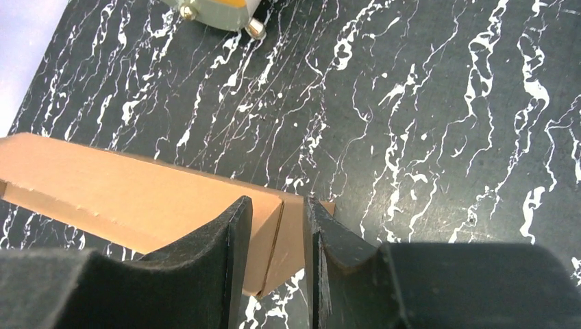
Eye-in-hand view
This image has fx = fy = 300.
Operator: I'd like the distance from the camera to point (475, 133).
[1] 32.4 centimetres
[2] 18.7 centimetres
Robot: 1
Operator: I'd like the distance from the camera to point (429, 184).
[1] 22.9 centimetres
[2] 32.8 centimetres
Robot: 2
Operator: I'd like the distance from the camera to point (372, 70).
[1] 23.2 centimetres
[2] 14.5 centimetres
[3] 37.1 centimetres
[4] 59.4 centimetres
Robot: 3
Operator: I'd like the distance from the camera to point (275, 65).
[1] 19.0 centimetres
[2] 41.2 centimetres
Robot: 2
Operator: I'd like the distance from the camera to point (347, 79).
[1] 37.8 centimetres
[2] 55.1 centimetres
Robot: 1
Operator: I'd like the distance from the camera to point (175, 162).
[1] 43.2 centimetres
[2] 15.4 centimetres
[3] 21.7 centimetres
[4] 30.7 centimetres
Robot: 1
